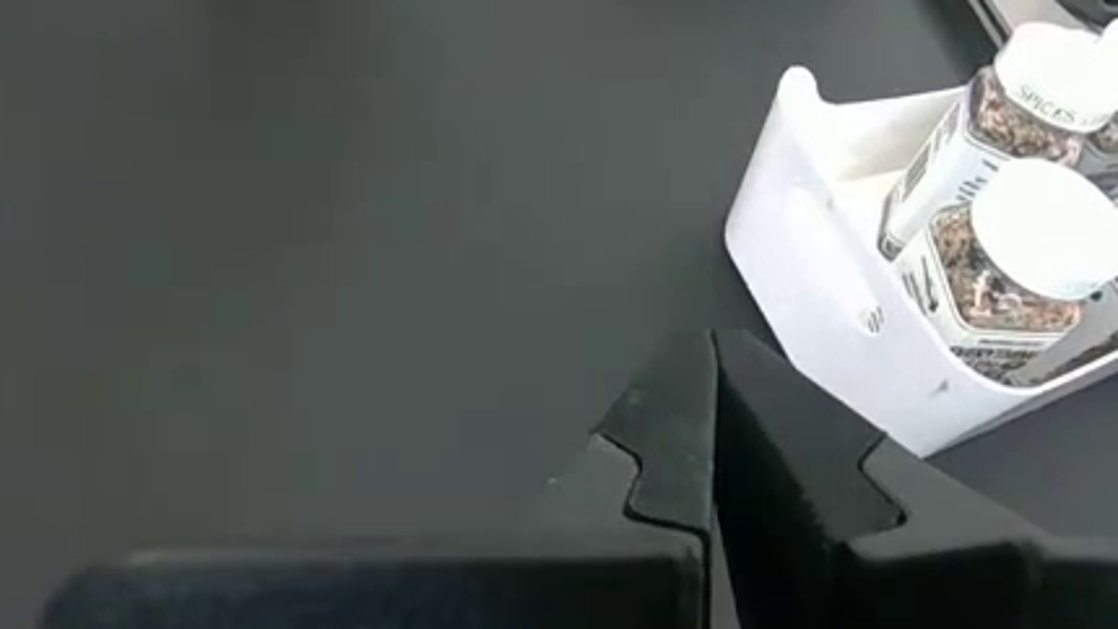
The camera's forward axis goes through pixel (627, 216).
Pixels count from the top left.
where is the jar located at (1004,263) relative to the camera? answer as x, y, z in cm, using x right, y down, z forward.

(11.1, 1.4, 24.8)

